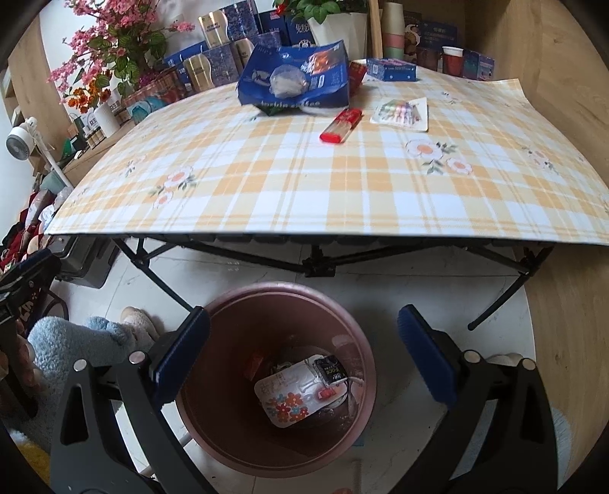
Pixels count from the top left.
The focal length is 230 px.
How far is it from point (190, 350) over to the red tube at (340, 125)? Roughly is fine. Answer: approx. 24 cm
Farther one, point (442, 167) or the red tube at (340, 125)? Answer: the red tube at (340, 125)
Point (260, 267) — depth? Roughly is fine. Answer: approx. 74 cm
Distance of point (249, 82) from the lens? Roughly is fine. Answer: approx. 25 cm
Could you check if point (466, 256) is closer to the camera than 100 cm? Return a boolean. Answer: true
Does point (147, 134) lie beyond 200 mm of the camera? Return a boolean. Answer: true
